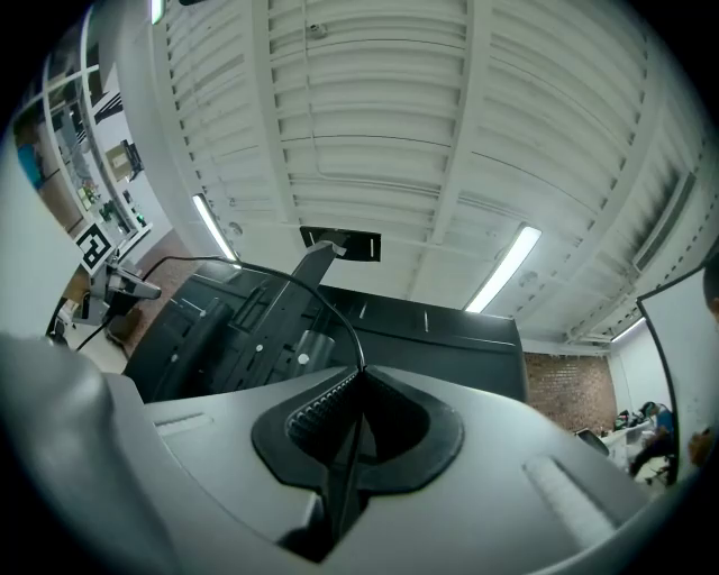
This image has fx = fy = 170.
Prompt: From this vantage point, how far off is the spot at pixel 327,242?
Response: 405 millimetres.

Prompt: Say the depth of the spot at pixel 393,162.
Response: 1154 millimetres.

Prompt: What is the distance between the spot at pixel 393,162 and the spot at pixel 279,338, measured point to point?
Response: 1430 millimetres.

Prompt: camera to the spot at pixel 399,348 distance pls
Response: 329 millimetres.

Prompt: depth from camera for the spot at pixel 247,237
Response: 1910 millimetres.

